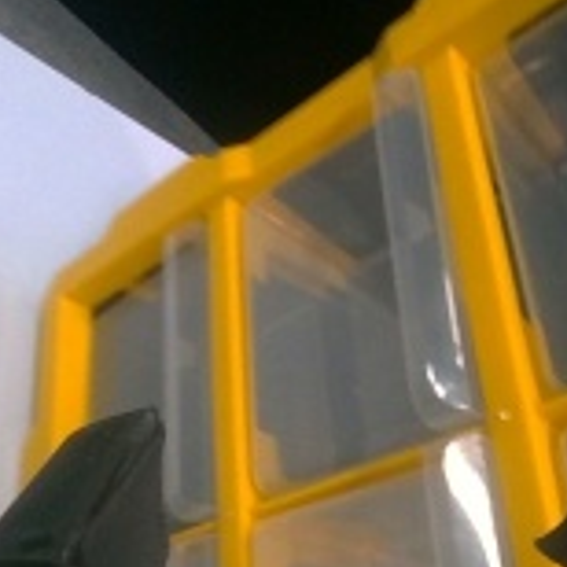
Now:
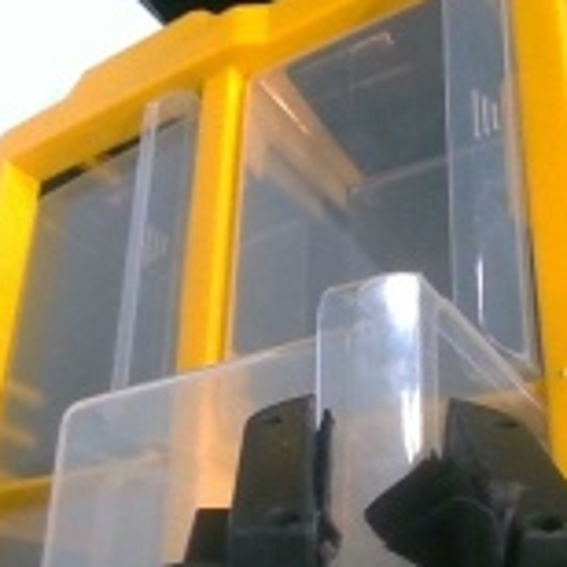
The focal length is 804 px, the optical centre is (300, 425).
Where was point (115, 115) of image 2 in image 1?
[142, 248]
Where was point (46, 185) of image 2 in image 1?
[97, 310]
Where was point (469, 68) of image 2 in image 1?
[402, 181]
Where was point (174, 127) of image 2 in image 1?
[190, 250]
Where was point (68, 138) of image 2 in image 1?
[107, 271]
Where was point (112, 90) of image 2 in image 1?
[136, 229]
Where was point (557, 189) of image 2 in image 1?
[480, 269]
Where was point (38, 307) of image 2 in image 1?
[102, 414]
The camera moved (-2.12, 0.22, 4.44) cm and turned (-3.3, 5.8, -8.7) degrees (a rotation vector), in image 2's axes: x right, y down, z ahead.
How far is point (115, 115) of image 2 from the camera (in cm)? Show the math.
In image 1: (142, 248)
Lens distortion: small
With the camera's turn undone = (142, 248) rotated by (3.3, -5.8, 8.7) degrees = (86, 165)
Disparity in y = 165 - 115 = 50 px
Pixels from centre = 165 - 425 = -260 px
Depth = (focal length · move down - pixels from centre · move ahead) / disparity = (804 · 0.22 - (-260) · 4.44) / 50 = (176.88 - (-1154.4)) / 50 = 1331.28 / 50 = 26.6 cm
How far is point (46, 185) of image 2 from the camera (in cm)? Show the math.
In image 1: (97, 310)
Lens distortion: small
With the camera's turn undone = (97, 310) rotated by (3.3, -5.8, 8.7) degrees = (30, 221)
Disparity in y = 221 - 185 = 36 px
Pixels from centre = 221 - 425 = -204 px
Depth = (focal length · move down - pixels from centre · move ahead) / disparity = (804 · 0.22 - (-204) · 4.44) / 36 = (176.88 - (-905.76)) / 36 = 1082.64 / 36 = 30.1 cm
